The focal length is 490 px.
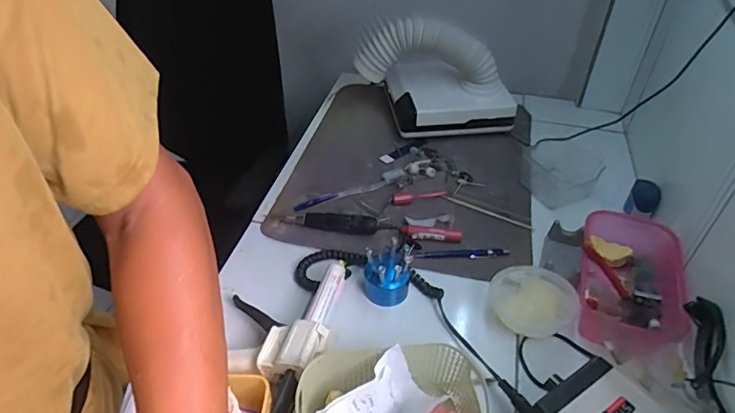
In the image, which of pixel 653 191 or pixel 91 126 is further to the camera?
pixel 653 191

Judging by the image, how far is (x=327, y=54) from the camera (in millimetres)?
1442

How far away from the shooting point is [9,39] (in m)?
0.230

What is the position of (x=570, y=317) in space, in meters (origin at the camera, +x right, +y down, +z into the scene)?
(0.240, 0.131, 0.571)

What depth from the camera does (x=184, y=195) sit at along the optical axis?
34.6cm

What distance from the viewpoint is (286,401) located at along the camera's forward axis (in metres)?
0.505

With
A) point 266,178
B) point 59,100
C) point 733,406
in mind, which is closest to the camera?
point 59,100

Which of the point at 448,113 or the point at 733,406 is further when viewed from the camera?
the point at 448,113

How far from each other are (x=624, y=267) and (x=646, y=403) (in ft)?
0.827

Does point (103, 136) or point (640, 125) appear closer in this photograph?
point (103, 136)

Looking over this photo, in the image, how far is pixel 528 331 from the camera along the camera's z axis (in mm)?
571

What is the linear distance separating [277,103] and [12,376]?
1.081 meters

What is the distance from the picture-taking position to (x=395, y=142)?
2.898 feet

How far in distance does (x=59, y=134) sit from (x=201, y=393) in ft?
0.563

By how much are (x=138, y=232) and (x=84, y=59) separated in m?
0.107

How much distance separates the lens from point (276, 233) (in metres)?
0.719

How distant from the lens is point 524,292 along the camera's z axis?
60.2cm

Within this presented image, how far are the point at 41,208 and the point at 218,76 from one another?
116.9 centimetres

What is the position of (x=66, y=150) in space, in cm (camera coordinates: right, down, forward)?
(-16.5, -3.1, 26.9)

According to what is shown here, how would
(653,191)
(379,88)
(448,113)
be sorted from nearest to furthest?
(653,191), (448,113), (379,88)

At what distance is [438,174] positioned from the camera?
810 millimetres

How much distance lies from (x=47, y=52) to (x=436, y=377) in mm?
445

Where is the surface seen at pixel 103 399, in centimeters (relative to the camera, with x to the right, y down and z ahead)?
(-21.5, 15.7, 39.6)
